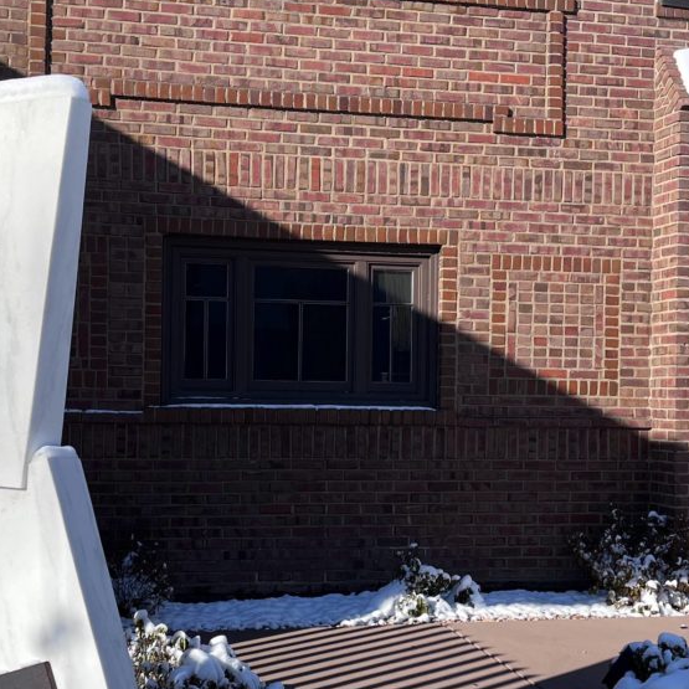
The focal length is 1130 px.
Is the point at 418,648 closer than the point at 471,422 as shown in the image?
Yes

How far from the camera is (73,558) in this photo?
8.99ft

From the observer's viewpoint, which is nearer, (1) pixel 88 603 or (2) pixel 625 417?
(1) pixel 88 603

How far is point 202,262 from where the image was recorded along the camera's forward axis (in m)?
8.90

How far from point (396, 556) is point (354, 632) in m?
1.17

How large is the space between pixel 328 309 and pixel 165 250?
55.1 inches

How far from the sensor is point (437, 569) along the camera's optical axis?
8875 millimetres

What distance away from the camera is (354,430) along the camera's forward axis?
8.95 metres

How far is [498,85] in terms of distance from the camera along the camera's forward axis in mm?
9334

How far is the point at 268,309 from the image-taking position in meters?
9.02

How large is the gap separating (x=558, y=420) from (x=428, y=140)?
2.53 m

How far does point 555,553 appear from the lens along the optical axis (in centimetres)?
945

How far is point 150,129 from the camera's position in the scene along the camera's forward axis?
8642mm

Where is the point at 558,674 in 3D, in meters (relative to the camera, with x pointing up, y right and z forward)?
(-2.03, 1.31, 6.99)

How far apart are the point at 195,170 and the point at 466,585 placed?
3.82 metres

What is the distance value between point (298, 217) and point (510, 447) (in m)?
2.56

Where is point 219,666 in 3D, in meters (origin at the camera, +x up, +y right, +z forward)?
(-1.38, -0.54, 4.83)

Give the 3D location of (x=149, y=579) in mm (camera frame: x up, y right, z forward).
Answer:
(-1707, -1419, 8184)

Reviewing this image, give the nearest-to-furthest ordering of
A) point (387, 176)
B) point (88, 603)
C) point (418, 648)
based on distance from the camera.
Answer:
1. point (88, 603)
2. point (418, 648)
3. point (387, 176)

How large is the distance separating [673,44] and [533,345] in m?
2.87

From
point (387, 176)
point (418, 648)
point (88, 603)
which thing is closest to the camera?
point (88, 603)

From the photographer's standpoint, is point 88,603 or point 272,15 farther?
point 272,15

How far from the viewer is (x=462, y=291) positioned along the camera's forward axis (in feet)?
30.3
